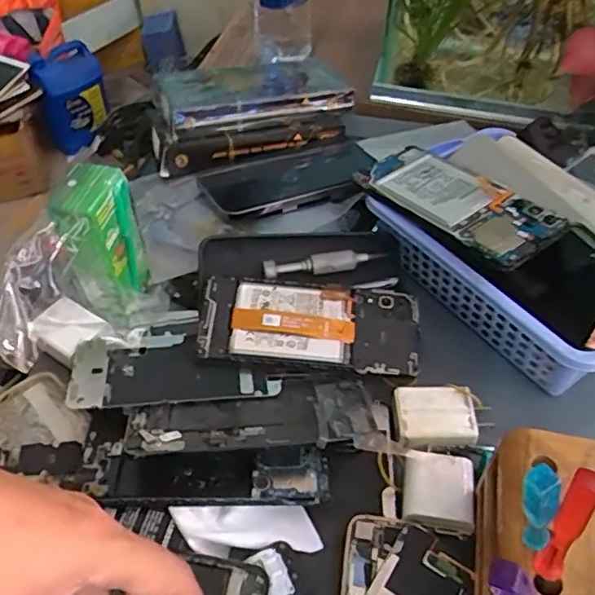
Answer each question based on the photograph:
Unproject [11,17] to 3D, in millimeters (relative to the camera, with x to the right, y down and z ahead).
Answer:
(-889, -871, 1938)

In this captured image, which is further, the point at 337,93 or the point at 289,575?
the point at 337,93

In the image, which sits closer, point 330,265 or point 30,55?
point 330,265

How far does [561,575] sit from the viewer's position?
26.2cm

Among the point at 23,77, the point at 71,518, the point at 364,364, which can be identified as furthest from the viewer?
the point at 23,77

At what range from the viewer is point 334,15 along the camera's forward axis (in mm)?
793

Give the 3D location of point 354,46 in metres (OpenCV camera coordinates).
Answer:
(0.069, -0.304, 0.753)

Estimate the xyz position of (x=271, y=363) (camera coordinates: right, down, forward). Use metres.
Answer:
(-0.018, 0.047, 0.438)

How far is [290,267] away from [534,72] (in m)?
0.41

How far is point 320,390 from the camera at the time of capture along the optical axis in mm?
428

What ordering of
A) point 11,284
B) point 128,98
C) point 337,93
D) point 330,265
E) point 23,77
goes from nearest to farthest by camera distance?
point 11,284, point 330,265, point 337,93, point 23,77, point 128,98

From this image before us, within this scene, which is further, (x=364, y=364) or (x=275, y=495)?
(x=364, y=364)

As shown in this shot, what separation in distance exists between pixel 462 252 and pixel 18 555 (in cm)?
32.3

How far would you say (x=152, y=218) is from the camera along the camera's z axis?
53.7 centimetres

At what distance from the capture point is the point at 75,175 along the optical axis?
1.410ft

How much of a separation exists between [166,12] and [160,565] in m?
2.06

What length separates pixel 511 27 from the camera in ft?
2.33

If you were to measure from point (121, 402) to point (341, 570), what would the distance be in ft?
0.58

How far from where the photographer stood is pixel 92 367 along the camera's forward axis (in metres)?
0.43

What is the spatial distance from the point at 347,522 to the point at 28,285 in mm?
247

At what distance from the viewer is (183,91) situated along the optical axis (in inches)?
23.07

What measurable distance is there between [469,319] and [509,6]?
1.344 ft

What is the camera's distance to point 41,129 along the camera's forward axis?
1.87 meters
